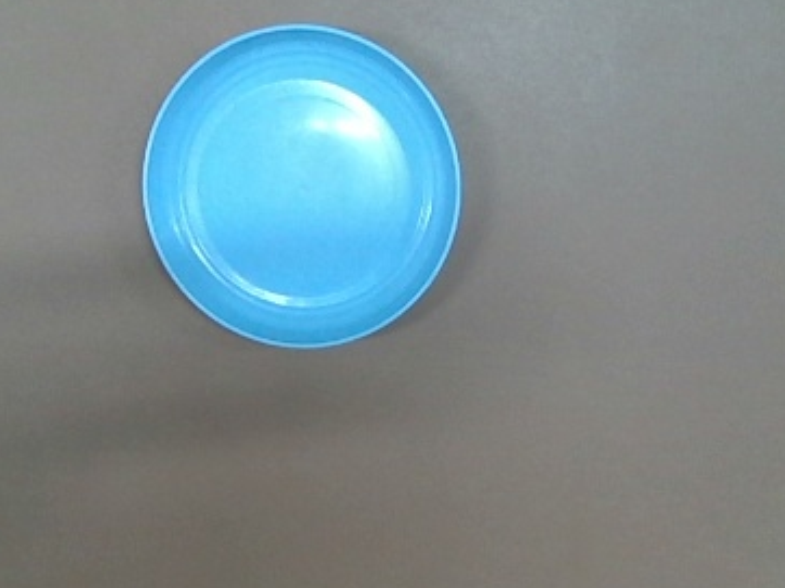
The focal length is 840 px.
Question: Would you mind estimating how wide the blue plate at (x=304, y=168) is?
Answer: It measures about 19.7 cm.

